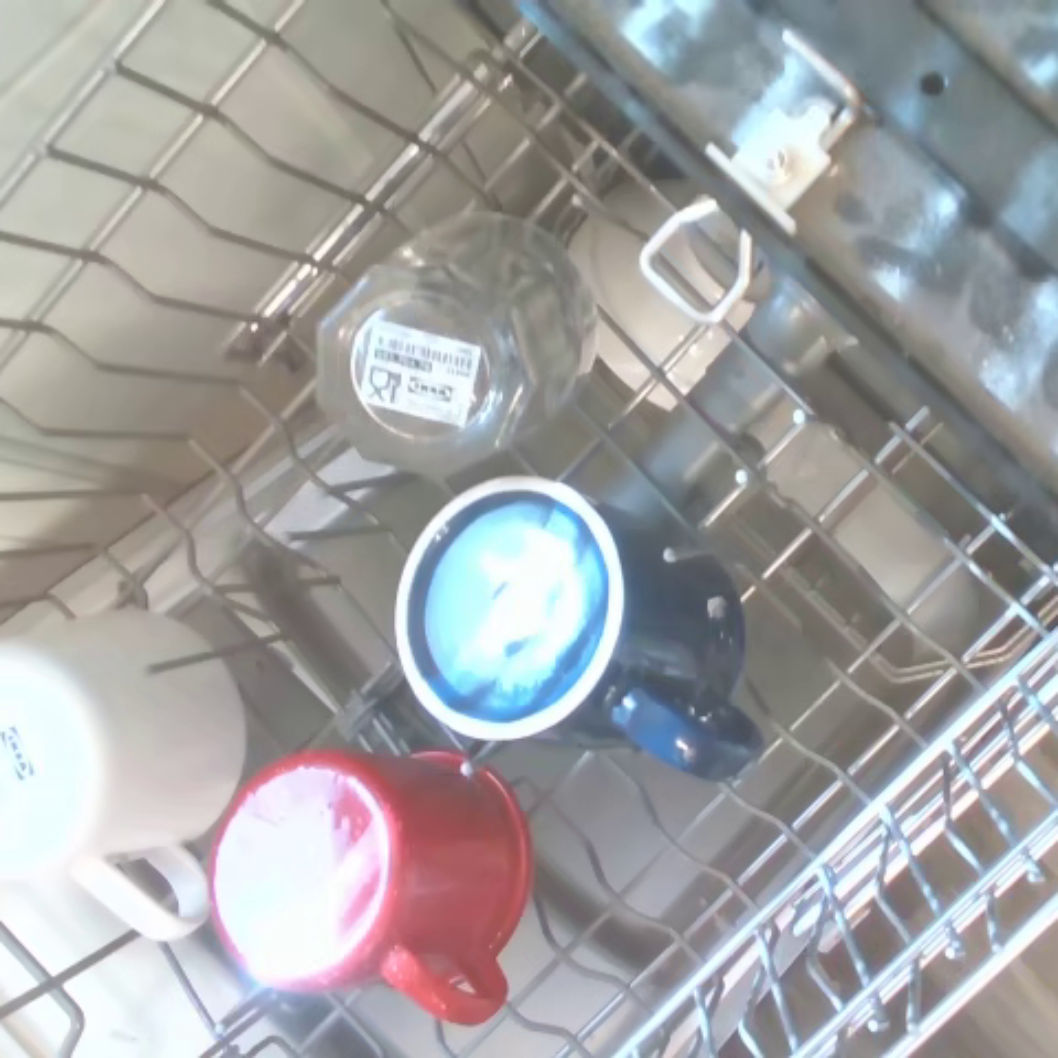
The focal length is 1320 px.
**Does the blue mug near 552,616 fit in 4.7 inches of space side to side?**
Yep

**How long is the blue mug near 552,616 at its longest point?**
About 4.8 inches.

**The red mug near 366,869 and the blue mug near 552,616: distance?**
4.2 inches

